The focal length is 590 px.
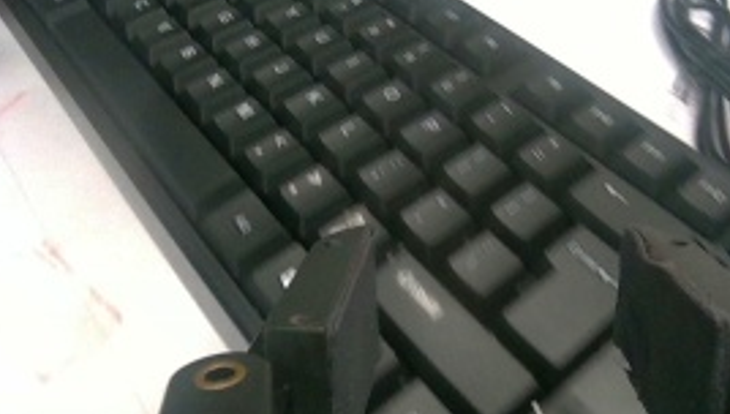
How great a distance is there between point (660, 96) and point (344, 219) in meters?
0.128

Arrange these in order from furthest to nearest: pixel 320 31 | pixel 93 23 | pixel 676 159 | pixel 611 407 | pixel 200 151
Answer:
pixel 93 23 > pixel 320 31 > pixel 200 151 > pixel 676 159 > pixel 611 407

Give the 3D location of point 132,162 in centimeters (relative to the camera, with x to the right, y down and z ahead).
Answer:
(-6.7, -1.3, 18.5)

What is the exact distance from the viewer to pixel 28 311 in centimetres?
17.2

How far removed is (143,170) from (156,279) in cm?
3.2

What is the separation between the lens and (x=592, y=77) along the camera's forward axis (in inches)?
8.35

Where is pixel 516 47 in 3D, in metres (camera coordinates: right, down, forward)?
(0.050, -0.052, 0.192)

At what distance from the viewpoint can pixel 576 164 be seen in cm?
15.6

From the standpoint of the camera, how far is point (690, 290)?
7.3 centimetres

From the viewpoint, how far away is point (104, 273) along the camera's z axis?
17.7 centimetres

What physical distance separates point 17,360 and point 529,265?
0.436 feet

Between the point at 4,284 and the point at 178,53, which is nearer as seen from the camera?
the point at 4,284

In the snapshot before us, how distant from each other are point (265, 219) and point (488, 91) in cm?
7.7

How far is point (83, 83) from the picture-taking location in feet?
0.695

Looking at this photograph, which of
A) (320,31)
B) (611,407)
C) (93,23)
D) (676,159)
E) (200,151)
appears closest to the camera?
(611,407)

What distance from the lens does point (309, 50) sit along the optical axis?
0.657 feet

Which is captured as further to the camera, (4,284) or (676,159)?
(4,284)

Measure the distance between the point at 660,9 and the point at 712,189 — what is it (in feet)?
0.382

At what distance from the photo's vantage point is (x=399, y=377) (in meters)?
0.128

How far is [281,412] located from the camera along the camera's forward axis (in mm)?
71

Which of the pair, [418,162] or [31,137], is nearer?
[418,162]

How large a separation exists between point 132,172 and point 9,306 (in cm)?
4.8

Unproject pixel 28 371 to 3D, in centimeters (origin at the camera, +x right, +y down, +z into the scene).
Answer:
(-8.4, 4.2, 16.0)
